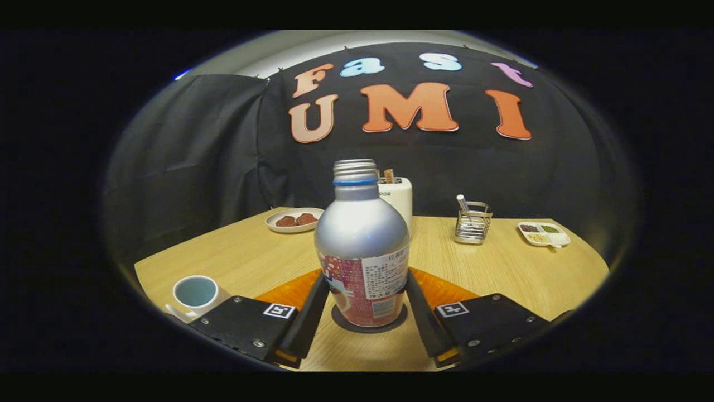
Camera-to-key range in centimetres? Roughly is fine. Just the number. Answer: not in the image
Can the camera see the wooden table right now? Answer: yes
Where along the depth axis is the white shoe cabinet at (58,302), counting from the camera in centimetres? Roughly is fine. Just the number. Answer: not visible
How much distance separates the camera from pixel (343,123) in centimetres? Roughly is fine. Just the number. Answer: 63
